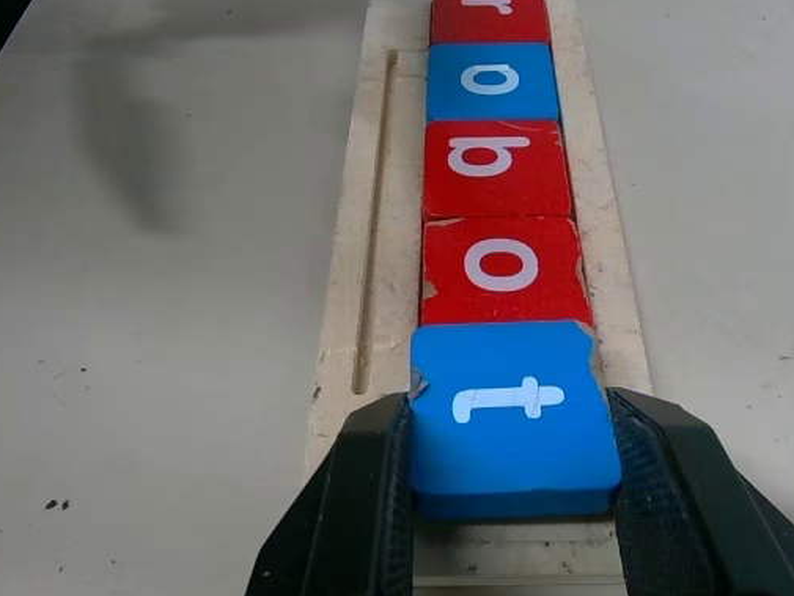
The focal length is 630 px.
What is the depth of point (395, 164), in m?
0.143
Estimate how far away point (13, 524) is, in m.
0.104
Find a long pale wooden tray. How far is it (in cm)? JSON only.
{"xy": [370, 316], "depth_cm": 12.0}
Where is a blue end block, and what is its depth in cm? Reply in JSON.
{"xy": [513, 426], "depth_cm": 9.0}
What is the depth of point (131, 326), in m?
0.126
